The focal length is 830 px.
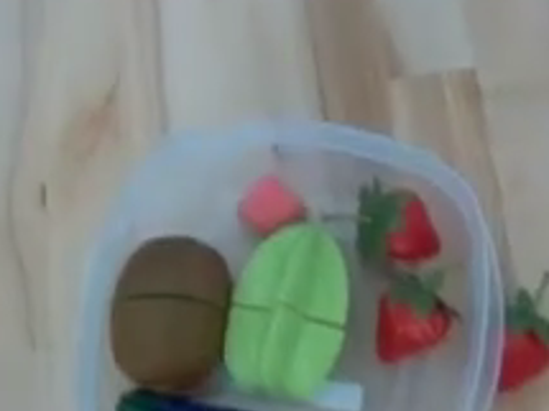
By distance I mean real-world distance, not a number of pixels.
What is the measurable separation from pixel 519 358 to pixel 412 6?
19.6cm

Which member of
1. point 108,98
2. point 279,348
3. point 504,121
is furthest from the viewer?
point 108,98

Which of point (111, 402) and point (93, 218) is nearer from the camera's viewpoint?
point (111, 402)

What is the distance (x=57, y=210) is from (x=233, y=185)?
88 mm

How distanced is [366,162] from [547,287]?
0.103 meters

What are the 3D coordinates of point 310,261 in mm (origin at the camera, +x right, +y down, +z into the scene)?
(15, 24, 345)

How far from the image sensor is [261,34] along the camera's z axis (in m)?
0.441

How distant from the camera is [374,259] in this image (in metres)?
0.381

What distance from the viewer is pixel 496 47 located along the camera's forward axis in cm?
42.4

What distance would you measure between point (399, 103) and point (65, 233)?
17.6cm

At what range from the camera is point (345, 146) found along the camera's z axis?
0.363 m

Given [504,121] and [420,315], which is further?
[504,121]

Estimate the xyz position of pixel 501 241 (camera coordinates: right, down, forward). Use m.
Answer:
(0.107, 0.017, 0.385)

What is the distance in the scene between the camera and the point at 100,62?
44.4cm

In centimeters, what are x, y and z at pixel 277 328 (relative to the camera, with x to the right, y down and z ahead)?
(0.2, 5.0, 33.2)

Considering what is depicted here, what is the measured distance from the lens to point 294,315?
33.5 cm

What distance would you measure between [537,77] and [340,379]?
18.1cm

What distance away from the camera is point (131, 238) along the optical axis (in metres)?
0.370

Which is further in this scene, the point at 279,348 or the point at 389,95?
the point at 389,95

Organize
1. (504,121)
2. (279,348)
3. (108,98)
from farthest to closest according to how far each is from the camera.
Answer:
(108,98)
(504,121)
(279,348)

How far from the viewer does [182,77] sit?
0.435 metres

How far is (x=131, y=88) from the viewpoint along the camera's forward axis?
0.436 meters

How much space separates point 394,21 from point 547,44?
78mm
